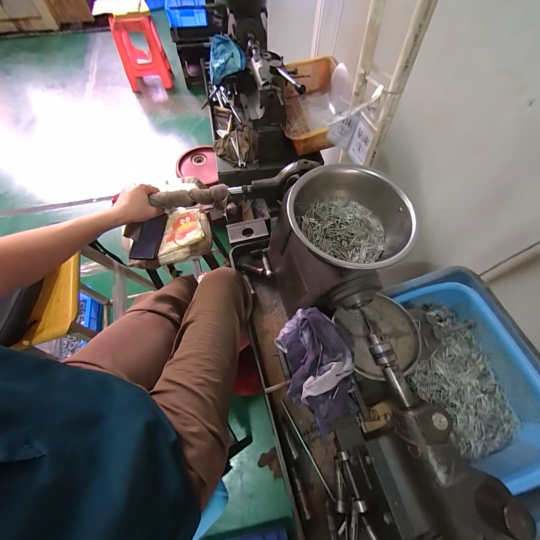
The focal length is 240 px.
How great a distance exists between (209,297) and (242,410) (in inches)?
32.79

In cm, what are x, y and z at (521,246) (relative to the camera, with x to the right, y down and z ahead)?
(55.9, -5.1, 54.3)

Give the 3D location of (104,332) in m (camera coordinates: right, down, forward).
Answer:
(-0.346, 0.130, 0.511)

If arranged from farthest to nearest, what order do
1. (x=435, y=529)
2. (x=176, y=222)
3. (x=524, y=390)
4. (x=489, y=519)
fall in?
(x=176, y=222) → (x=524, y=390) → (x=435, y=529) → (x=489, y=519)

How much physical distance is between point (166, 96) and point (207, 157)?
150.4cm

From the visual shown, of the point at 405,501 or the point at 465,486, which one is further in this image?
the point at 405,501

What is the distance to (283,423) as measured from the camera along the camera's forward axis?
502mm

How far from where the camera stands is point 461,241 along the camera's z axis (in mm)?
693

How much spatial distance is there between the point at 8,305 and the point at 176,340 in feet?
1.350

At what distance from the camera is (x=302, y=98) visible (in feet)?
3.332

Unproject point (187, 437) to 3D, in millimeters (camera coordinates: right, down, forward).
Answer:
(-119, 242, 352)

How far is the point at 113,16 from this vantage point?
188.4cm

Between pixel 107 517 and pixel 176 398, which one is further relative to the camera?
pixel 176 398

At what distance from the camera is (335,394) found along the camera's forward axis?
335mm

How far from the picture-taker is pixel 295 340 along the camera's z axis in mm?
375

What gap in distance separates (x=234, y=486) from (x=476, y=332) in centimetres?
106.8

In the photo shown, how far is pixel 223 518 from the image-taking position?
965 mm

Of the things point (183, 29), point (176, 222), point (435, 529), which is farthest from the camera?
point (183, 29)

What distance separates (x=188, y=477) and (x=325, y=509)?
29.9 cm

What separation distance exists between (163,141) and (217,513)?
8.908 feet

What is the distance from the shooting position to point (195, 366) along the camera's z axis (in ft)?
1.365

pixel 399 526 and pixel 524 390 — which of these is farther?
pixel 524 390

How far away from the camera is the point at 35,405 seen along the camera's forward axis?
23.0 centimetres
